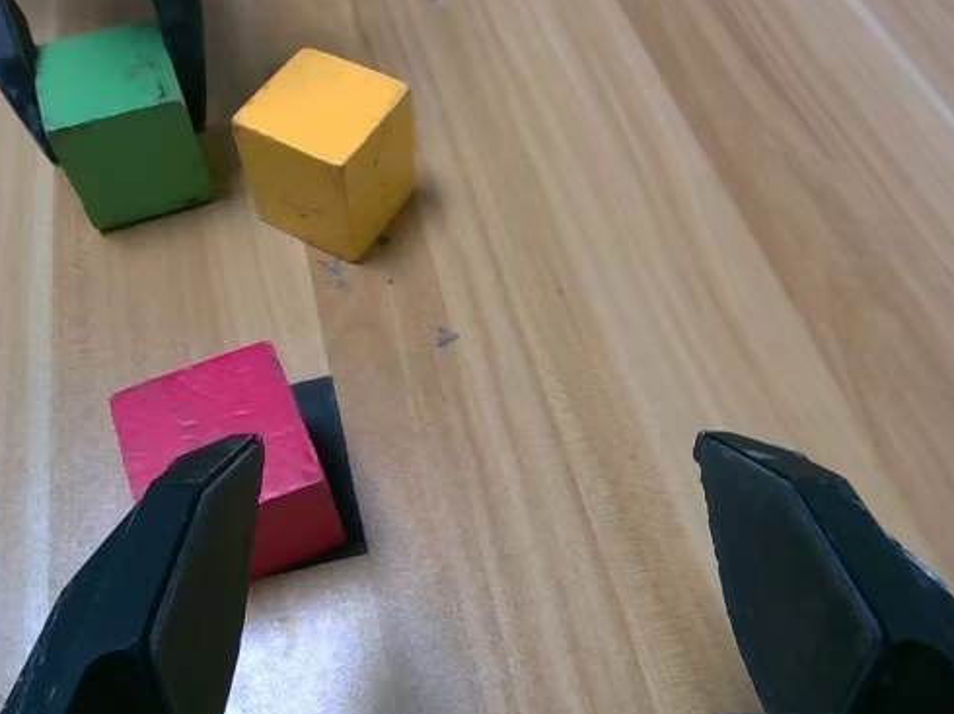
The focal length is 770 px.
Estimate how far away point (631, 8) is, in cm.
31.3
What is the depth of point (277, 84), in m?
0.23
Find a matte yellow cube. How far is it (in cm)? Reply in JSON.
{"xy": [326, 131], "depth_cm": 21.8}
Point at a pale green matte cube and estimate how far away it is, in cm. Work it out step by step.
Pixel: (123, 139)
Edge pixels: (88, 34), (149, 216)
Size in pixels = √((149 − 88)² + (216 − 34)²) = 192 px
Actual size ≈ 5.8 cm
Distance from the camera = focal length × actual size / size in pixels = 770 × 5.8 / 192 = 23.3 cm
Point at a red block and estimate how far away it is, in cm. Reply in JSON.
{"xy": [236, 393], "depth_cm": 17.9}
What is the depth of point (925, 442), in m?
0.21
